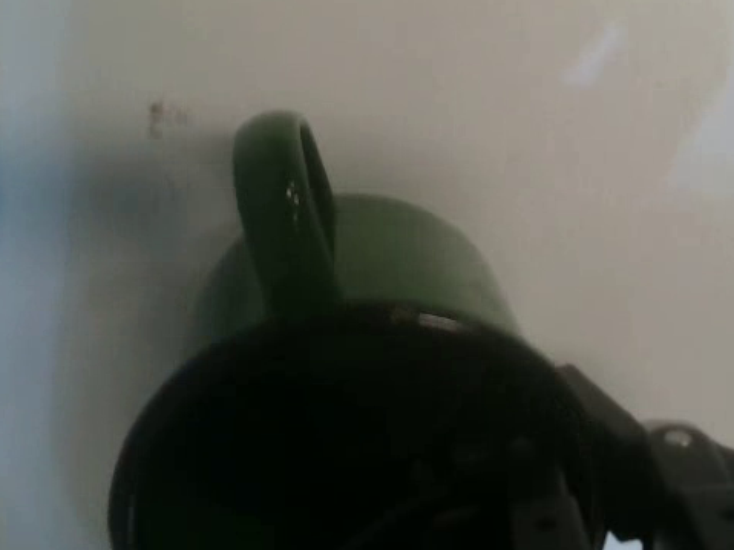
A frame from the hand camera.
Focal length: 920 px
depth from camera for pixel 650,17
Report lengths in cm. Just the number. 22.2
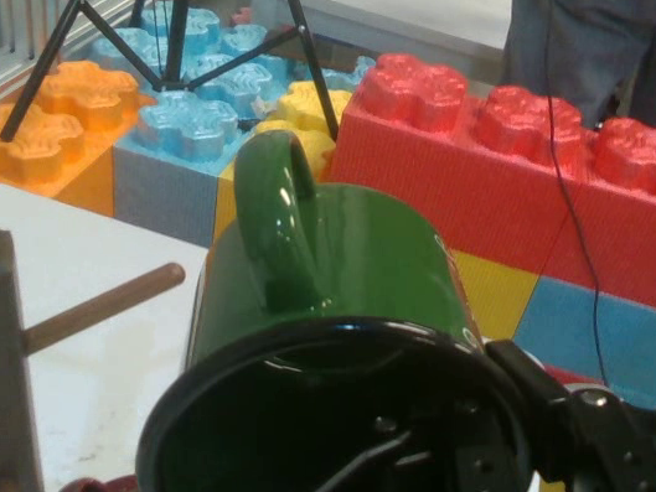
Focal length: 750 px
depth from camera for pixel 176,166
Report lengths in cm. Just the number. 102.0
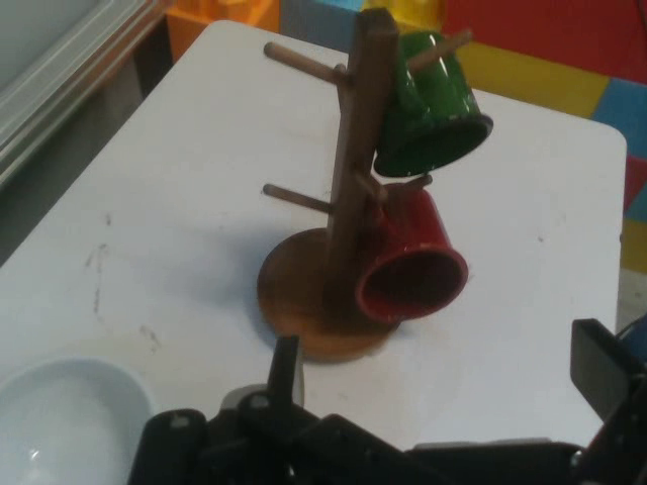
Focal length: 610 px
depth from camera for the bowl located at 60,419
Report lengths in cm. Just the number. 49.4
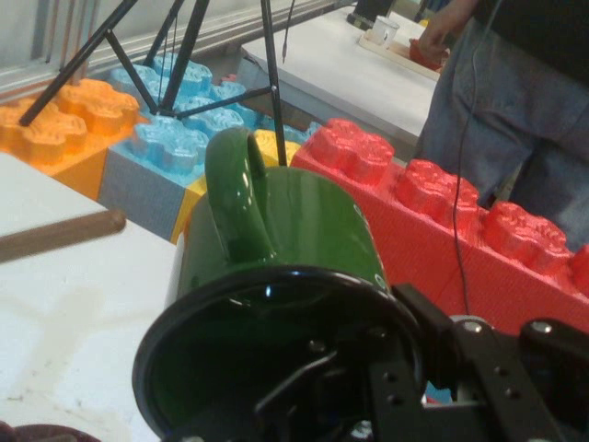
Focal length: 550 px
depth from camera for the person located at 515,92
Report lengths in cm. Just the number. 106.6
